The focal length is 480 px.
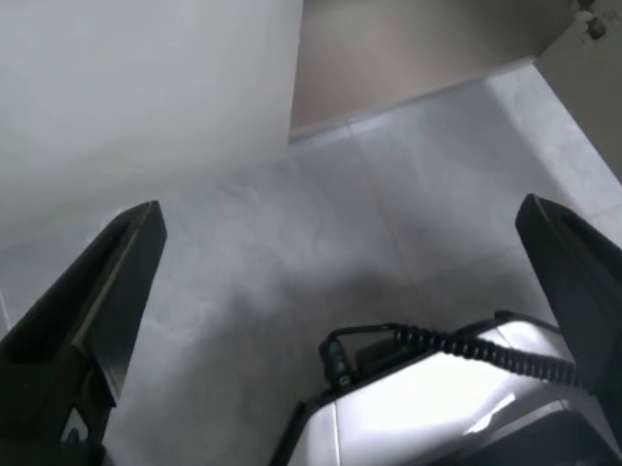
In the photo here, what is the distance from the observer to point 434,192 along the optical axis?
72.6 cm

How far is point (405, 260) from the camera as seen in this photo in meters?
0.703

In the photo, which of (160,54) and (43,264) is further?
(43,264)

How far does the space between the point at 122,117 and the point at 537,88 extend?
0.668 meters

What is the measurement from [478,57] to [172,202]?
0.460 meters

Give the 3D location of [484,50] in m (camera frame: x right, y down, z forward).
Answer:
(0.228, -0.239, 0.627)

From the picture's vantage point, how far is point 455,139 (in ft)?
2.439

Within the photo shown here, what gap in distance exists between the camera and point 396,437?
44.9 cm

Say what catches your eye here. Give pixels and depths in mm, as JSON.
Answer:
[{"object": "floor", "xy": [456, 157], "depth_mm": 739}]

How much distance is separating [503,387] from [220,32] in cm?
39.9

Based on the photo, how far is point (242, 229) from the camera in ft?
2.256

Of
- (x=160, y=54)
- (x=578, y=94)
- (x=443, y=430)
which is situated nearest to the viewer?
(x=160, y=54)

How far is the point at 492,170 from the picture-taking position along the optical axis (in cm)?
74.1

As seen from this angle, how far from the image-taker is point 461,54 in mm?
622

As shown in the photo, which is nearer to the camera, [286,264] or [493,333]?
[493,333]

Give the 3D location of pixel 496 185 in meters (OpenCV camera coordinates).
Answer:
(0.286, -0.073, 0.737)

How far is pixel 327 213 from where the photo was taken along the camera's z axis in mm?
705

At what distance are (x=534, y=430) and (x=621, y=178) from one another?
35.5cm
